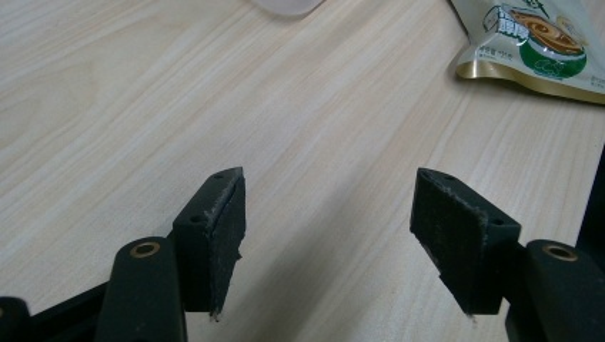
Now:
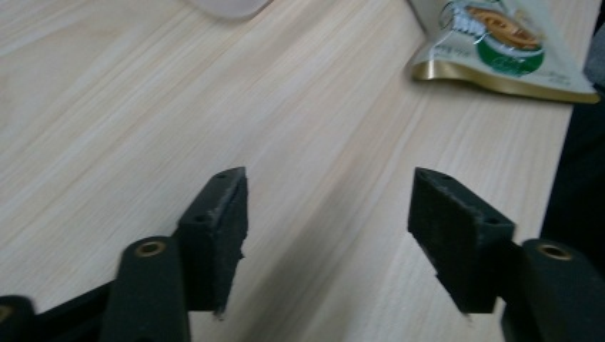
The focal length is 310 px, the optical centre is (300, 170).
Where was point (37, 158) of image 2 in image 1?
[119, 134]
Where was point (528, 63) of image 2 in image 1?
[570, 66]
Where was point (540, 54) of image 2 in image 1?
[582, 59]
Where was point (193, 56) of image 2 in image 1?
[253, 49]
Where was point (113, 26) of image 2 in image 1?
[181, 20]
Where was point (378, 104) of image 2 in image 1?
[423, 100]
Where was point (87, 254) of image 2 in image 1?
[163, 221]
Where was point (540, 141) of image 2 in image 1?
[580, 142]
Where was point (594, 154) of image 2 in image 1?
out of view
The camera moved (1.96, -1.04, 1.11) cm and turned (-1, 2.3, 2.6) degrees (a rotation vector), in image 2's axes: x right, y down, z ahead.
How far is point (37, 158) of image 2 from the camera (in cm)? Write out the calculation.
Same point in image 1: (119, 134)
Lens distortion: small
Corrected for the turn = (119, 134) rotated by (1, -2.3, -2.6) degrees = (100, 136)
Shift in x = 100 - 37 = 63 px
Pixels from centre = 100 - 300 = -200 px
Depth = (focal length · move right - pixels from centre · move ahead) / shift = (310 · 1.96 - (-200) · 1.11) / 63 = (607.6 - (-222)) / 63 = 829.6 / 63 = 13.2 cm
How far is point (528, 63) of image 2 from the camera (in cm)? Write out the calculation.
Same point in image 1: (570, 66)
Lens distortion: small
Corrected for the turn = (570, 66) rotated by (1, -2.3, -2.6) degrees = (546, 52)
Shift in x = 546 - 528 = 18 px
Pixels from centre = 546 - 300 = 246 px
Depth = (focal length · move right - pixels from centre · move ahead) / shift = (310 · 1.96 - 246 · 1.11) / 18 = (607.6 - 273.06) / 18 = 334.54 / 18 = 18.6 cm
